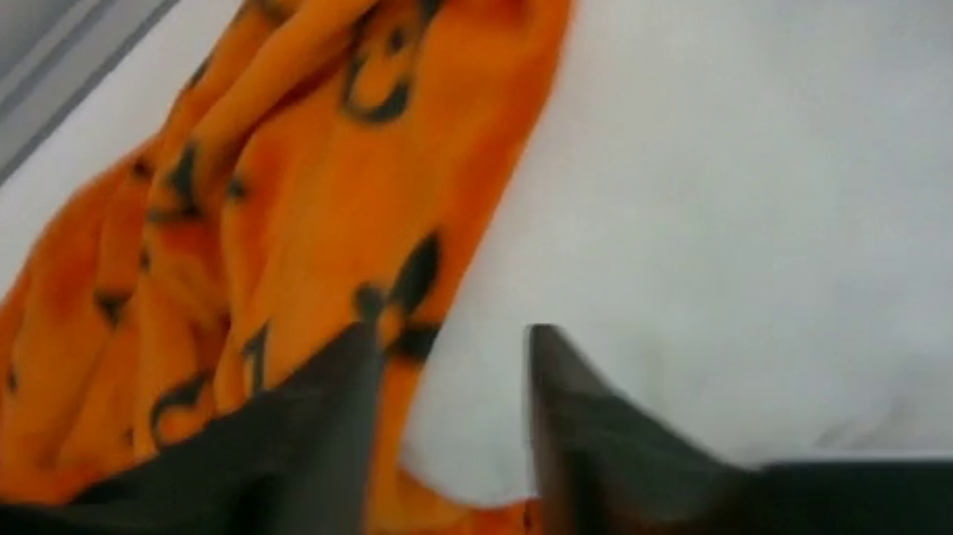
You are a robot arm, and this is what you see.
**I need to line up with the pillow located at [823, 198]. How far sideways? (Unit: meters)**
right by 0.117

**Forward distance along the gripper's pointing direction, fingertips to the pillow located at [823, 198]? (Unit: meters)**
0.097

